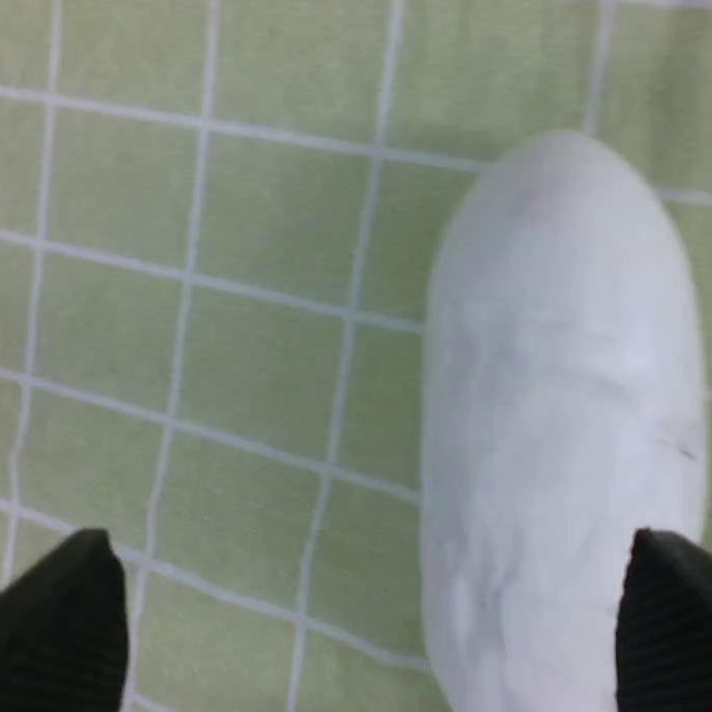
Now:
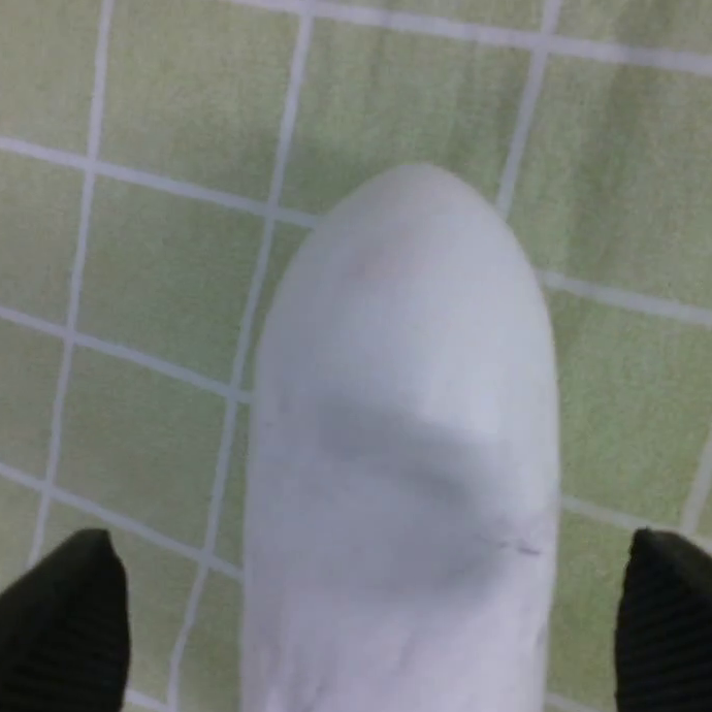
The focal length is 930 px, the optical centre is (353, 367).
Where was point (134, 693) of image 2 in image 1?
[259, 603]
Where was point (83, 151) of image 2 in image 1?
[196, 112]
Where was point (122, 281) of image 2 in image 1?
[236, 225]
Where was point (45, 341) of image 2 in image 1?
[162, 285]
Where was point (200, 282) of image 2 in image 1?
[311, 219]
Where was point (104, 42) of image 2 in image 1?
[217, 14]
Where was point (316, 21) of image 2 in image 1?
out of view
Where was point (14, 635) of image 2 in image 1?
on the gripper
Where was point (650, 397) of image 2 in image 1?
out of view
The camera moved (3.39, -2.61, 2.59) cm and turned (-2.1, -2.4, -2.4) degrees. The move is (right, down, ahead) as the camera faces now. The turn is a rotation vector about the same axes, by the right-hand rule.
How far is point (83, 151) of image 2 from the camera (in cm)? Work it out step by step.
Match in image 1: (196, 112)
Lens distortion: small
Without the rotation = (196, 112) rotated by (2.1, 2.4, 2.4) degrees = (246, 71)
Shift in x = 246 - 83 = 163 px
Pixels from centre = 246 - 353 = -107 px
Depth = (focal length × move right - pixels from centre × move ahead) / shift = (930 × 3.39 - (-107) × 2.59) / 163 = (3152.7 - (-277.13)) / 163 = 3429.83 / 163 = 21.0 cm
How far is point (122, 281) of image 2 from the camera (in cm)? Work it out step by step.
Match in image 1: (236, 225)
Lens distortion: small
Without the rotation = (236, 225) rotated by (2.1, 2.4, 2.4) degrees = (282, 187)
Shift in x = 282 - 122 = 160 px
Pixels from centre = 282 - 353 = -71 px
Depth = (focal length × move right - pixels from centre × move ahead) / shift = (930 × 3.39 - (-71) × 2.59) / 160 = (3152.7 - (-183.89)) / 160 = 3336.59 / 160 = 20.9 cm
